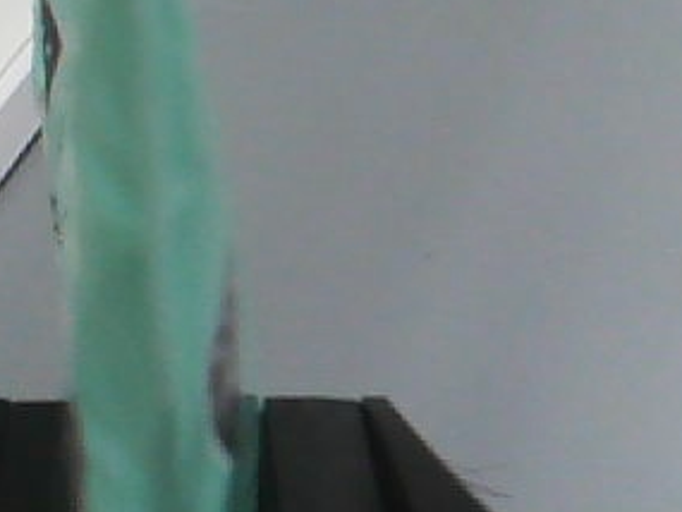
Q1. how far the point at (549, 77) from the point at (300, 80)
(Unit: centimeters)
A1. ~35.7 cm

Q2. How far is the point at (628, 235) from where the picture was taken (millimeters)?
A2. ~1480 mm

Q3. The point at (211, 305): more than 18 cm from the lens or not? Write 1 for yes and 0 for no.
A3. 0

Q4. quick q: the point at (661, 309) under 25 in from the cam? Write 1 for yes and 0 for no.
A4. 0

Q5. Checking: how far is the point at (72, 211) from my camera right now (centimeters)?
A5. ~11.0 cm

